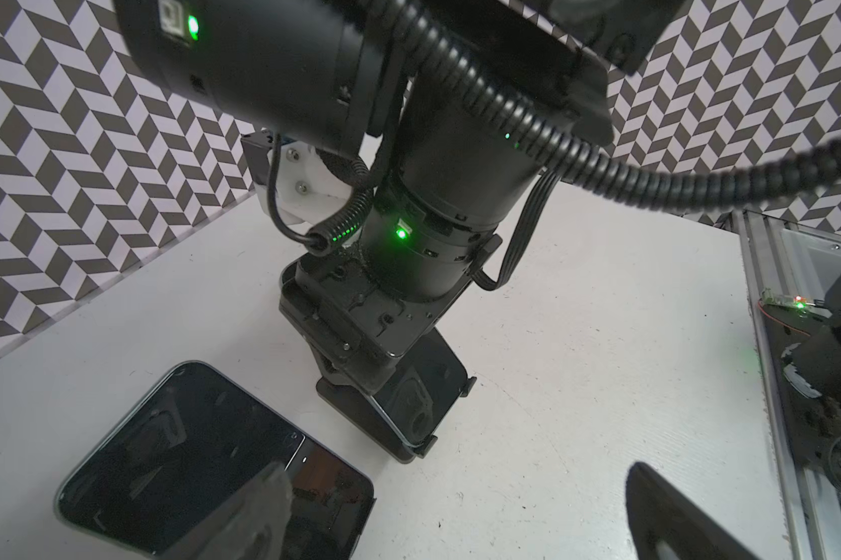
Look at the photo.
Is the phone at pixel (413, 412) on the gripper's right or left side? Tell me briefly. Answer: Left.
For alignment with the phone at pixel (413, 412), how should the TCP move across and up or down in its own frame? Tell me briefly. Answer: It's 24 mm to the left and 101 mm down.
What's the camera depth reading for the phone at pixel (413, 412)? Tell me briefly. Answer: I'd say 247 mm.
